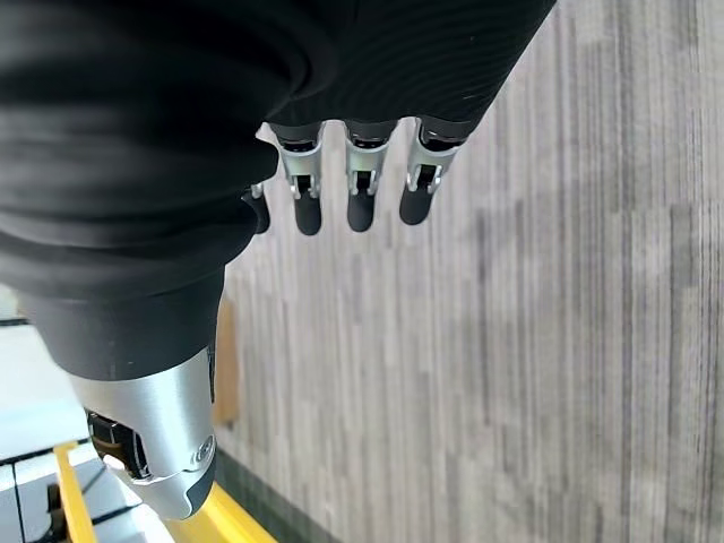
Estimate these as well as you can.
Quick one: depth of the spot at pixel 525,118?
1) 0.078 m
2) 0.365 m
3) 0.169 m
2
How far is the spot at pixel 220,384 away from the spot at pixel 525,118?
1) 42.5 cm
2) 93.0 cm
2
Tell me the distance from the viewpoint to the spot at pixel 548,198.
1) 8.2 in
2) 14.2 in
2
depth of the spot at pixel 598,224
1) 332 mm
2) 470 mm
1
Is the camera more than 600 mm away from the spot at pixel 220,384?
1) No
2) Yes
2
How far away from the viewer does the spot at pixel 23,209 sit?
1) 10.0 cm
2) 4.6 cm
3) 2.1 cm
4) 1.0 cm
2
